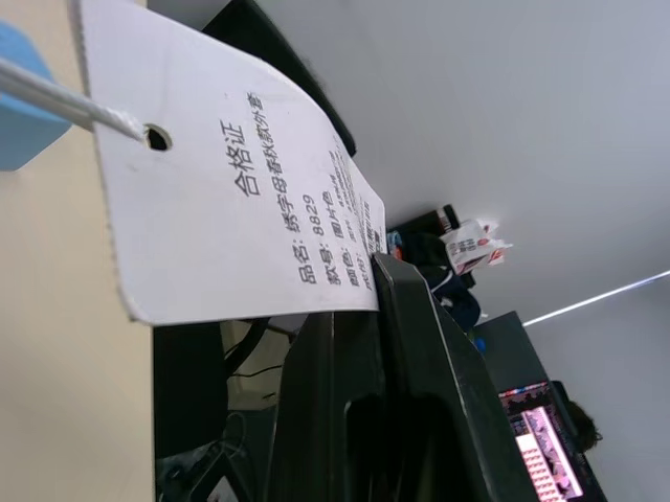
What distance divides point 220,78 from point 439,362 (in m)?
0.06

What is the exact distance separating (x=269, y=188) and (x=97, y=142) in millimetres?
24

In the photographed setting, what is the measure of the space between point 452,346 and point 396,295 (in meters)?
0.01

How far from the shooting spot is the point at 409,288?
73 millimetres

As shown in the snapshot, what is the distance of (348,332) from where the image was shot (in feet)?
0.21

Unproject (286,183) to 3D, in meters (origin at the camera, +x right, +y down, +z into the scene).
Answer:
(-0.007, -0.011, 0.067)

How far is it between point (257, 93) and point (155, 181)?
28 mm

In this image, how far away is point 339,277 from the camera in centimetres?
6.7

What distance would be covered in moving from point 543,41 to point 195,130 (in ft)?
3.28

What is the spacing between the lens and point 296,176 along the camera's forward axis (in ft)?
0.23

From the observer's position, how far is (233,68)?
7.1 centimetres

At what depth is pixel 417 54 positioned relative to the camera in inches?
32.96

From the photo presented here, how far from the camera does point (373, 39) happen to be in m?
0.81

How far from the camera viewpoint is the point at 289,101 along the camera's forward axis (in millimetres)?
80

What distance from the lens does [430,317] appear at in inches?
2.66

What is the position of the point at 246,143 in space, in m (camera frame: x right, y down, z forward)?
(-0.013, -0.017, 0.064)

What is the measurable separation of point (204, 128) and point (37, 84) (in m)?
0.02

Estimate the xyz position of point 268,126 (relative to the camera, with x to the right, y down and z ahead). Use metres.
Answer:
(-0.010, -0.021, 0.070)
